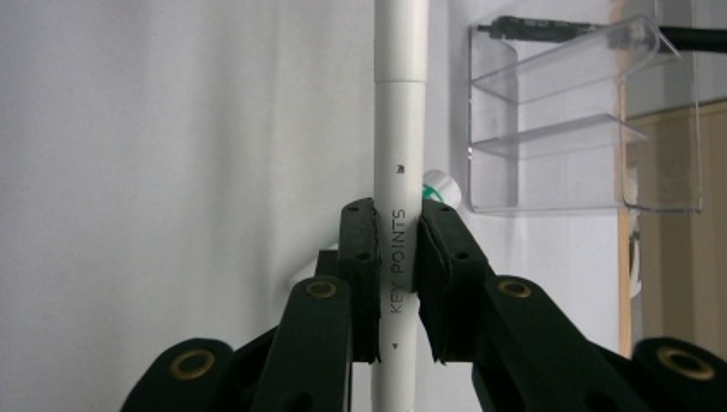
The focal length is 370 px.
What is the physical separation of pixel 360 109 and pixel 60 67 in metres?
0.12

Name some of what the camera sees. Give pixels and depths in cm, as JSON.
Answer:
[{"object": "white pen", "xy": [400, 129], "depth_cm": 7.8}, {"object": "box", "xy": [583, 129], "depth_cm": 18.1}]

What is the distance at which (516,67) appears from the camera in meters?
0.21

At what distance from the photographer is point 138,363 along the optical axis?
12.6cm

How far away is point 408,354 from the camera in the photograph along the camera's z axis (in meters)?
0.10

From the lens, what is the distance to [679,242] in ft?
3.80

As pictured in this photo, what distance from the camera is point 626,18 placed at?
17.4 cm

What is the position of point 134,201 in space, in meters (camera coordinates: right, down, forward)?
(-0.079, -0.002, 0.128)

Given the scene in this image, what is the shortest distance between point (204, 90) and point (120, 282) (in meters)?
0.08

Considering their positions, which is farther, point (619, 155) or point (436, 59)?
point (436, 59)

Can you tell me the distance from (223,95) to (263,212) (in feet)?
0.16

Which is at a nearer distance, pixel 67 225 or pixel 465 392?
pixel 67 225

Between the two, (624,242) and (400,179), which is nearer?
(400,179)

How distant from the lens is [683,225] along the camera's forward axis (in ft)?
3.79

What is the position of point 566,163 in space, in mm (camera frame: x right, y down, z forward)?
(103, -22, 187)

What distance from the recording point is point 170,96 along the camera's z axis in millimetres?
136

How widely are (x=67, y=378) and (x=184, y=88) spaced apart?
0.10 m

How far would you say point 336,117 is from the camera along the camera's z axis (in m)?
0.18
